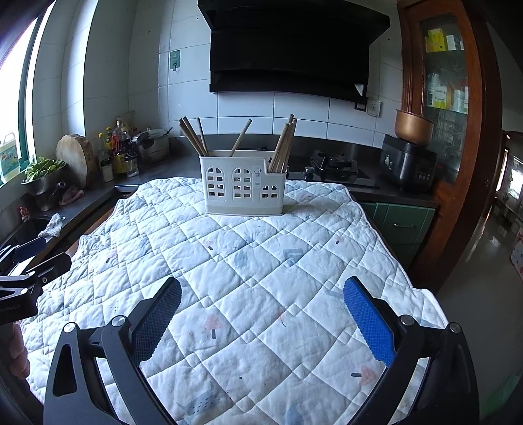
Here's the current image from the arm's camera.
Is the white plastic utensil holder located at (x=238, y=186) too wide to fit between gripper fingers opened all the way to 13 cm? yep
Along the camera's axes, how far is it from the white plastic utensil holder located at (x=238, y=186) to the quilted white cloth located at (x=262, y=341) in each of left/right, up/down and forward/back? 5.1 cm right, 22.8 cm down, 23.1 cm back
